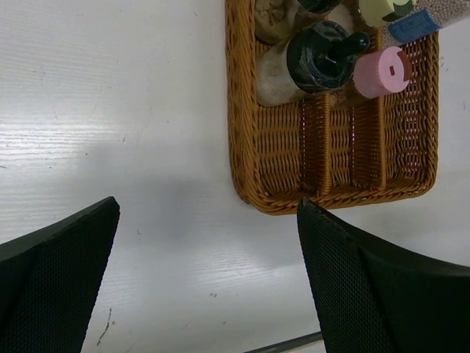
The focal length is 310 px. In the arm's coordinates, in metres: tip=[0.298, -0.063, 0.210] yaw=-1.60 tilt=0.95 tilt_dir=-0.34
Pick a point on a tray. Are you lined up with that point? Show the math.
Tray: pixel (368, 154)
Spot straight below the gripper: (142, 182)
Gap right in the image: about 0.283 m
Gap up in the image: about 0.035 m
Image right, in the arm's axes = (cos(yaw), sin(yaw)) = (cos(-1.60), sin(-1.60)) = (-0.029, -1.000)
Image up, in the arm's axes = (-sin(yaw), cos(yaw)) = (1.000, -0.029)
Move = gap right * image right + gap up * image up = 0.283 * (-0.029, -1.000) + 0.035 * (1.000, -0.029) = (0.027, -0.284) m
Target = tip + move = (0.298, -0.063) + (0.027, -0.284) = (0.325, -0.347) m
Distance to move = sqrt(0.027^2 + (-0.284)^2) = 0.285 m
Lined up (within 0.02 m)? 0.285 >= 0.02, so no
